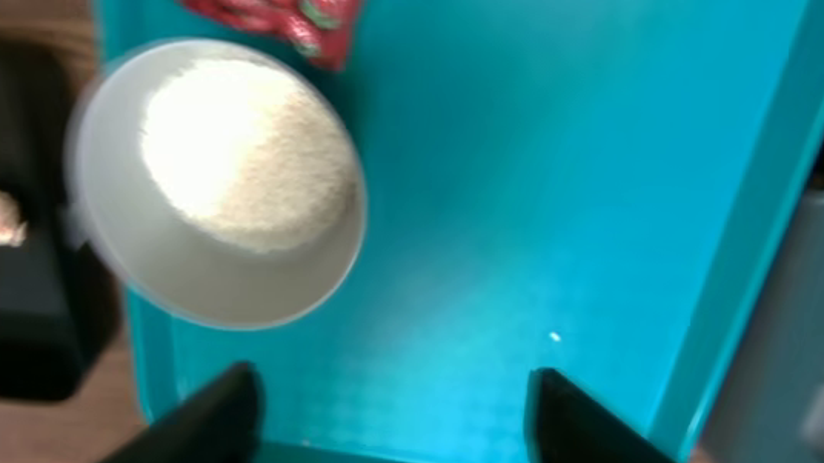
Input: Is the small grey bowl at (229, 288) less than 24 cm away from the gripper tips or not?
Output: Yes
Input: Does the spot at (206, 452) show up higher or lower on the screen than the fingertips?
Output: Lower
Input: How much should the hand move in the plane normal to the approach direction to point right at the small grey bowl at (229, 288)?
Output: Left 7.8 cm, down 6.4 cm
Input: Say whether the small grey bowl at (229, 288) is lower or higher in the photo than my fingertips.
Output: Higher
